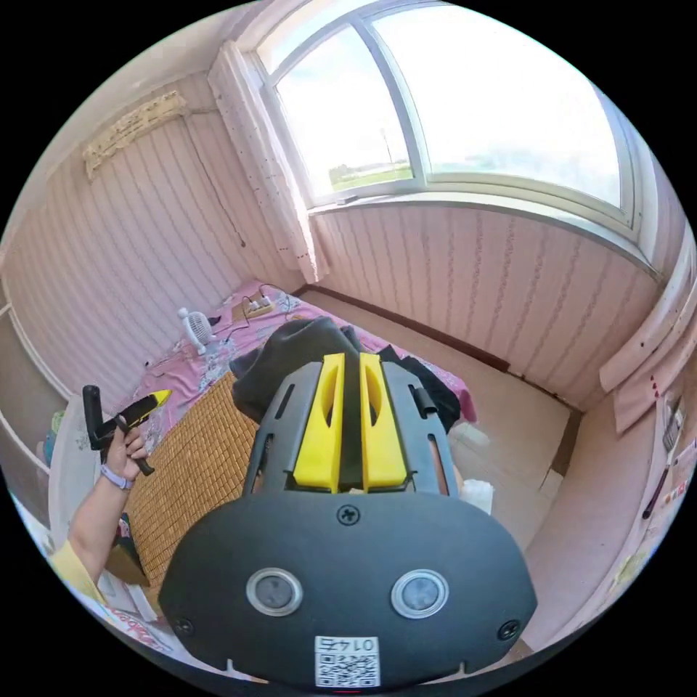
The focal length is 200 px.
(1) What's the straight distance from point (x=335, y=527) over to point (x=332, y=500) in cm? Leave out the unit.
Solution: 0.8
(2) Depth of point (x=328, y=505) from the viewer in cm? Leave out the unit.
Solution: 4.7
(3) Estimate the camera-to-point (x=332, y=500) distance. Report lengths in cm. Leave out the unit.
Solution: 4.8
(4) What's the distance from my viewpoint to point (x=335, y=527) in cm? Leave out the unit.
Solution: 4.1
